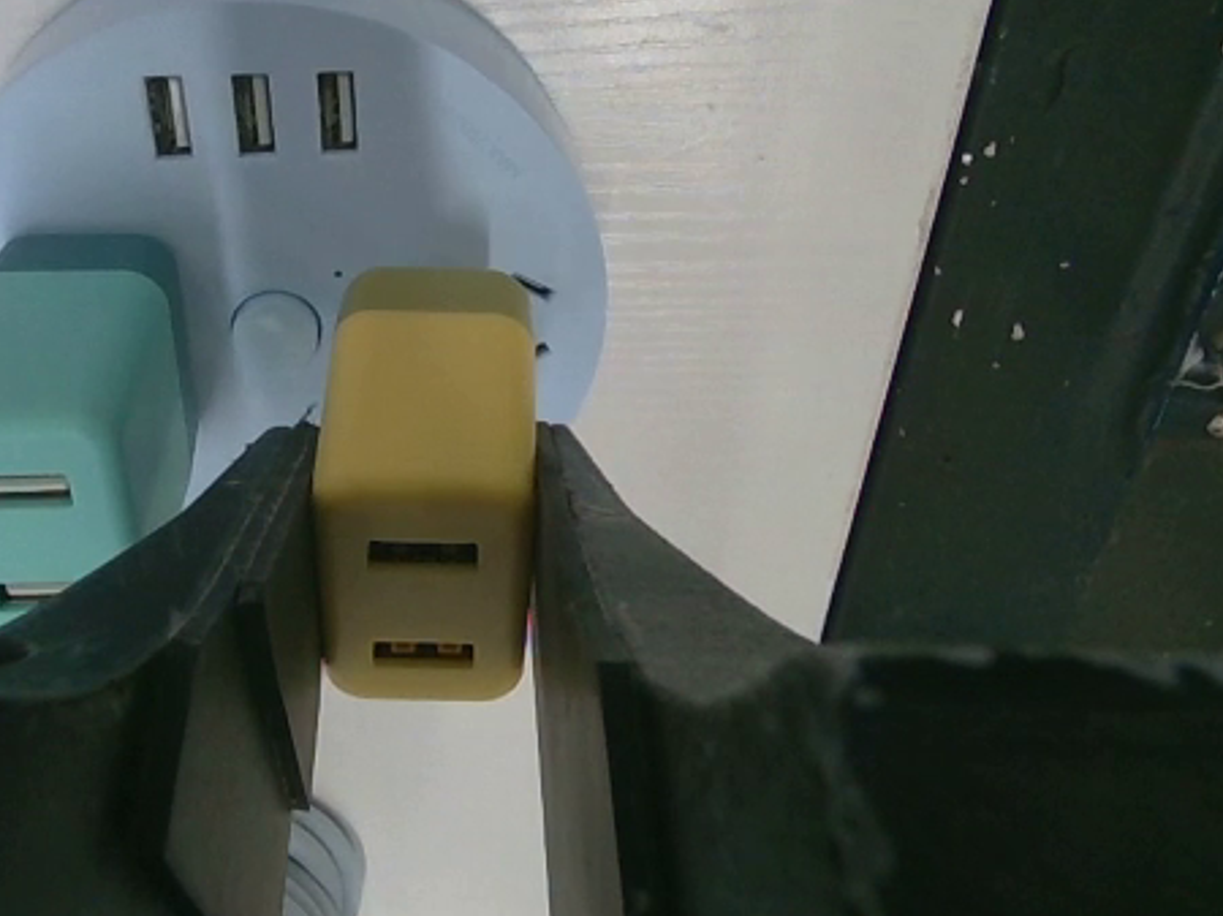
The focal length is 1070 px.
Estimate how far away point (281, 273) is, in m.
0.164
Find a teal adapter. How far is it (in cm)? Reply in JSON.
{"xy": [50, 422], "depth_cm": 12.3}
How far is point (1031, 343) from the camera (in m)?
0.220
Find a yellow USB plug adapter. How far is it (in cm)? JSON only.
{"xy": [428, 487], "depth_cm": 11.7}
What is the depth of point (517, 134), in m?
0.155
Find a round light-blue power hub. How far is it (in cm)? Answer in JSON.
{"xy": [411, 39], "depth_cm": 14.7}
